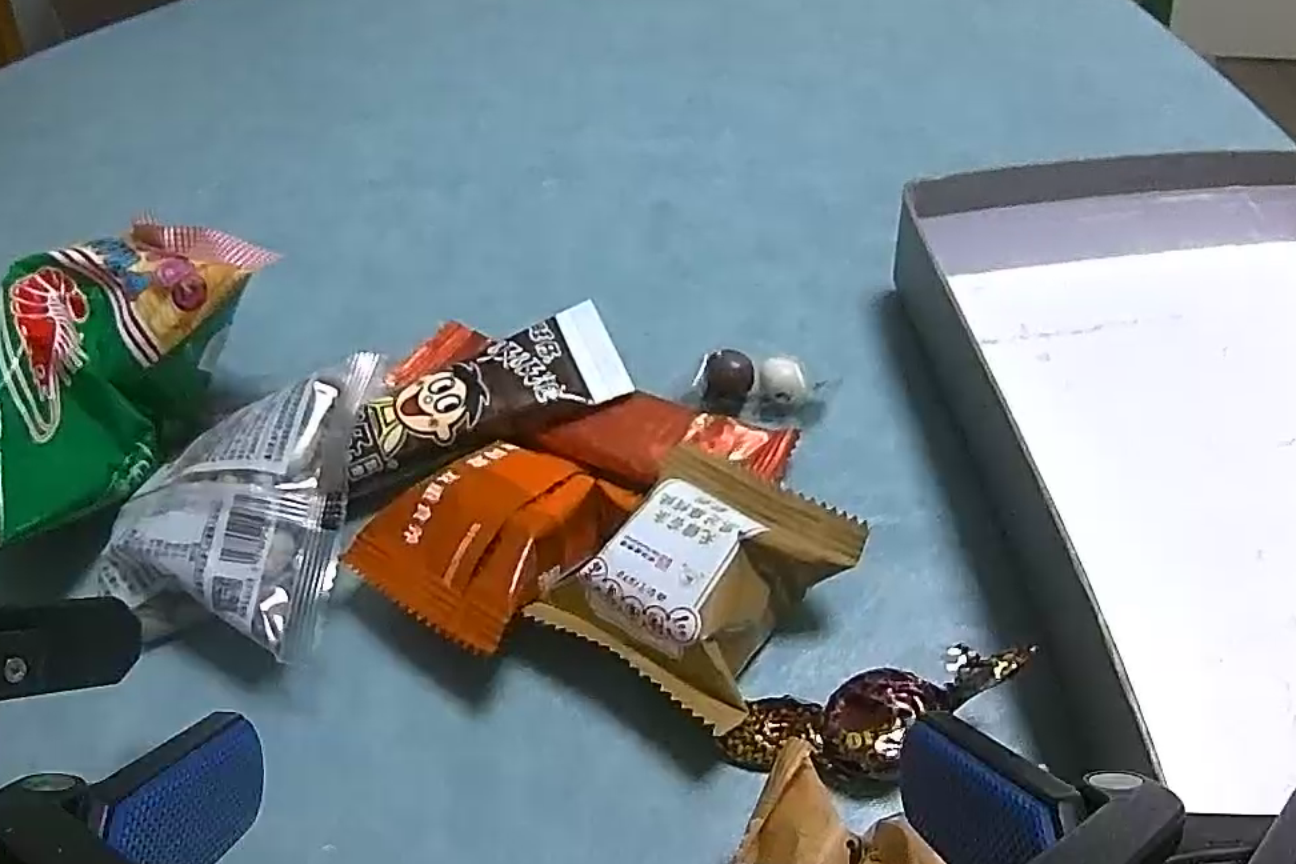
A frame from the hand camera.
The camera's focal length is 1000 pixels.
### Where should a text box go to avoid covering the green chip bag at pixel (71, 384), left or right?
Right

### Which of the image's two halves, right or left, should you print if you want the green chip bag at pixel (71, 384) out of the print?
Right

